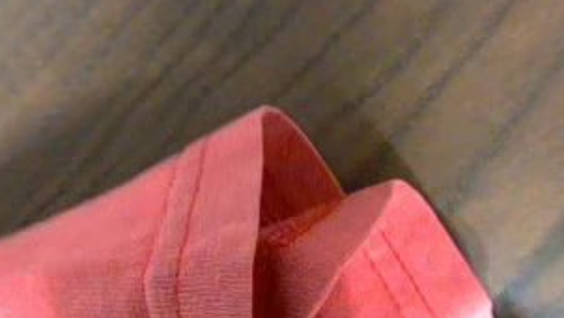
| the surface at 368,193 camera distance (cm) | 14 |
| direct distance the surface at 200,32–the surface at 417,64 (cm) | 5 |
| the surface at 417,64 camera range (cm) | 15 |
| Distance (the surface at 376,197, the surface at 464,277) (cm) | 3 |
